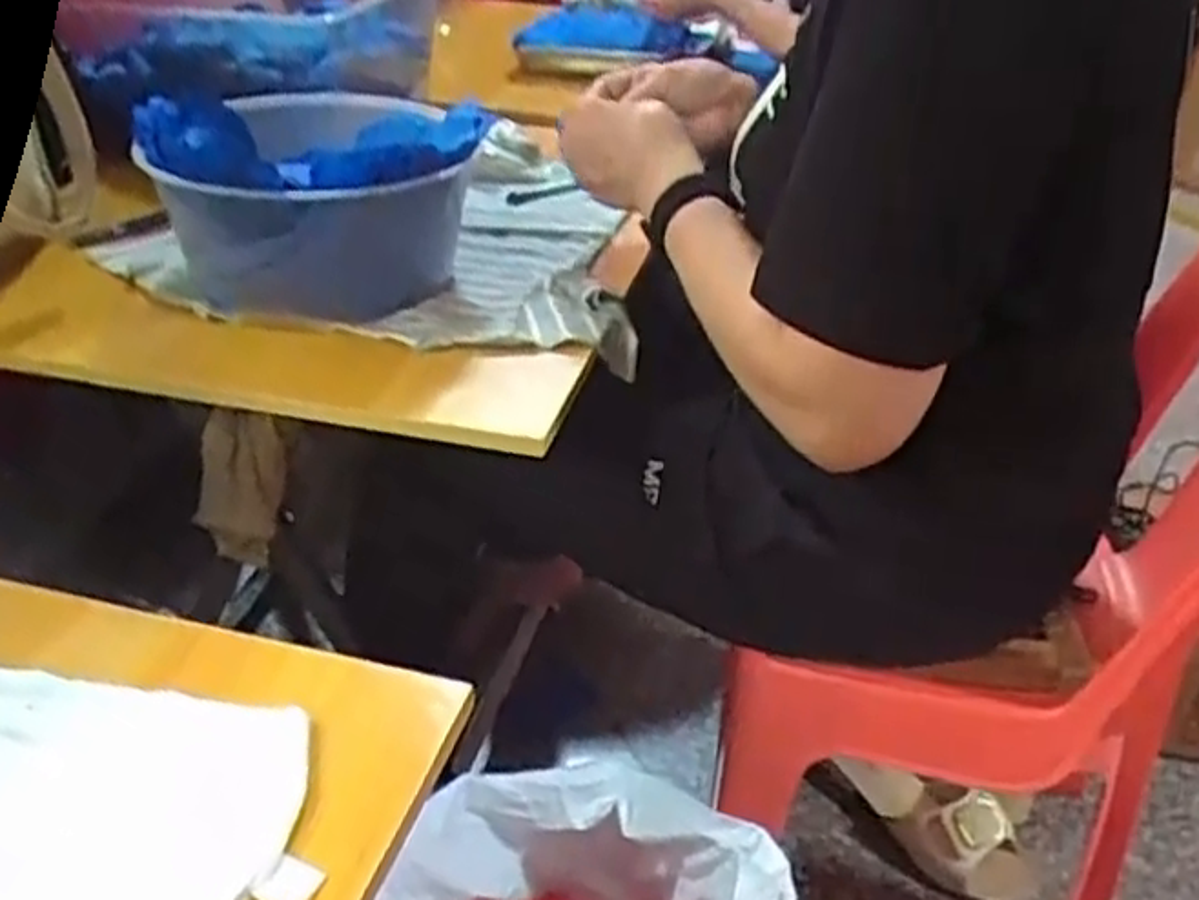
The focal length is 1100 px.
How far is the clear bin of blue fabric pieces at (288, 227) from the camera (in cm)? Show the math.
Edges: (132, 161), (467, 189)
Actual size ≈ 23.8 cm
Apparent size = √((467 − 132)² + (189 − 161)²) = 336 px
Distance from the camera = focal length × actual size ÷ apparent size = 1100 × 23.8 ÷ 336 = 77.9 cm
